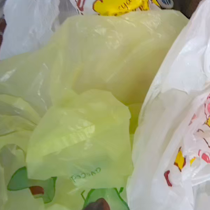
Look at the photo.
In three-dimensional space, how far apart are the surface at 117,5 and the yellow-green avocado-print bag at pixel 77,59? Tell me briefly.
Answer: roughly 6.9 cm
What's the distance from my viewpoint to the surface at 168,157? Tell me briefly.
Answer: Roughly 20.1 cm from the viewpoint.
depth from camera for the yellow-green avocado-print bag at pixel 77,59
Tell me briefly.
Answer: 22.7 cm.
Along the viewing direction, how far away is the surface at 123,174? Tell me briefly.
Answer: Approximately 21.2 cm.
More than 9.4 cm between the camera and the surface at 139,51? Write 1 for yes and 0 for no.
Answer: 1
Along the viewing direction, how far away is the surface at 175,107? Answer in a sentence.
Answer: That's 20.8 cm.
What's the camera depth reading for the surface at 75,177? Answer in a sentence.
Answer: It's 21.3 cm away.
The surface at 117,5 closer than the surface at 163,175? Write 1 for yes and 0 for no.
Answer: 0
